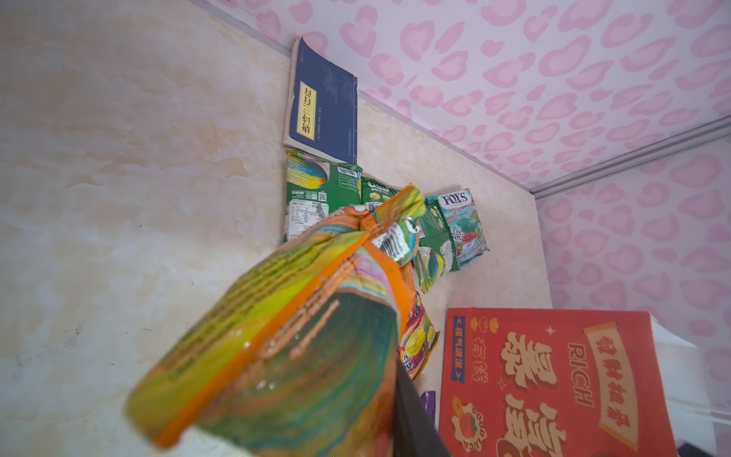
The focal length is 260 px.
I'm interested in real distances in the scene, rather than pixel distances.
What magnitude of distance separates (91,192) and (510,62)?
2.112 feet

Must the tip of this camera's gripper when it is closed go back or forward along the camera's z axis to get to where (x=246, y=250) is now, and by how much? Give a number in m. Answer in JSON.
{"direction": "forward", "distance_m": 0.239}

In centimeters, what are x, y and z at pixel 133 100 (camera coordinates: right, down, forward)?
(-26.9, -14.4, 30.8)

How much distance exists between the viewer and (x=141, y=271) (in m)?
0.27

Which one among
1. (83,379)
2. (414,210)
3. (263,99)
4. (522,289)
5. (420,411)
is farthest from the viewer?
(522,289)

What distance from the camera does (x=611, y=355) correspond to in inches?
10.98

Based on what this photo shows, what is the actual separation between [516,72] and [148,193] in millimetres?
620

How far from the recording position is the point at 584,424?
0.28m

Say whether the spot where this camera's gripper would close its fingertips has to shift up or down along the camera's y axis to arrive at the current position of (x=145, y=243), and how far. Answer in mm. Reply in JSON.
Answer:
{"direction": "up", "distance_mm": 35}

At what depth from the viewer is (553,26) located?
1.347ft

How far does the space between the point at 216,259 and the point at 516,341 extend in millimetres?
426

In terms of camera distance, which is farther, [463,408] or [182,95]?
[463,408]

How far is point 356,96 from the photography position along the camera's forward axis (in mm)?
493

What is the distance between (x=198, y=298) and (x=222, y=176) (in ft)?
0.48

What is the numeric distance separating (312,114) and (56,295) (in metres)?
0.36

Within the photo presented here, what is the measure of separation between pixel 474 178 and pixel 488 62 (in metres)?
0.26

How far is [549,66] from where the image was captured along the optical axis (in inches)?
18.44

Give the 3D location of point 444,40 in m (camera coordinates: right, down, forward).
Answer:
(0.151, -0.302, 0.439)

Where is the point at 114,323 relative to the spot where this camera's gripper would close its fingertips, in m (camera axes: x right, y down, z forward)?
(-0.240, 0.037, 0.160)

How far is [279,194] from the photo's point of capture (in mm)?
374

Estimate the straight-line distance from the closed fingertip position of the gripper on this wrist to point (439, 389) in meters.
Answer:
0.43

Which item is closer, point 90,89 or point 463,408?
point 90,89

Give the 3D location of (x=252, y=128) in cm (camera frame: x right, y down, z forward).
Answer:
(-15.3, -13.6, 37.7)

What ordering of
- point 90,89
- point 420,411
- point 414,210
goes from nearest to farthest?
point 420,411
point 414,210
point 90,89

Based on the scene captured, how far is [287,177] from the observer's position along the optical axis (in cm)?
37.2

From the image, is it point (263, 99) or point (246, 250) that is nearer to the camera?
point (246, 250)

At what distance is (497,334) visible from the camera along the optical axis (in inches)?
15.77
